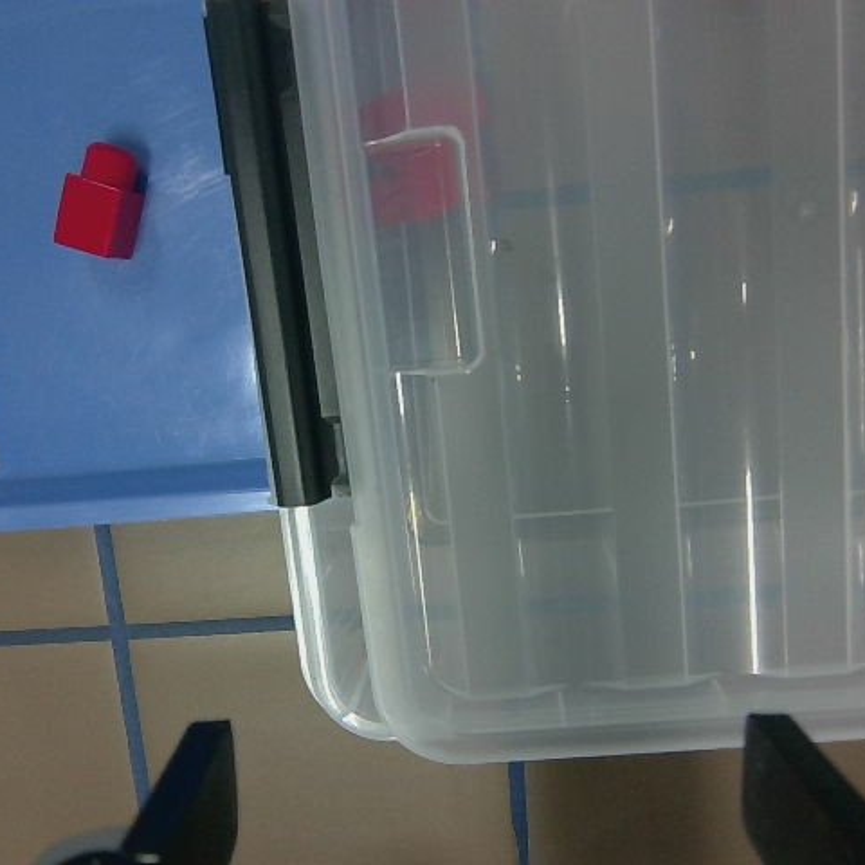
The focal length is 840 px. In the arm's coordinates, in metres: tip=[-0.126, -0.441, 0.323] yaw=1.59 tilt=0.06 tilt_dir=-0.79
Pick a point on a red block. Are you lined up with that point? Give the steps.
Red block: at (100, 208)
Where the gripper would land: (468, 448)
Gap right in the picture ≈ -0.190 m
Gap up in the picture ≈ 0.137 m
Picture right, in the arm's axes = (cos(yaw), sin(yaw)) = (cos(1.59), sin(1.59)) = (-0.019, 1.000)
Picture up, in the arm's axes = (-sin(yaw), cos(yaw)) = (-1.000, -0.019)
Move = gap right * picture right + gap up * picture up = -0.190 * (-0.019, 1.000) + 0.137 * (-1.000, -0.019) = (-0.133, -0.193) m
New position = tip + move = (-0.126, -0.441) + (-0.133, -0.193) = (-0.259, -0.634) m
Distance to move = sqrt((-0.133)^2 + (-0.193)^2) = 0.234 m
Lined up (within 0.02 m)? 0.234 >= 0.02, so no
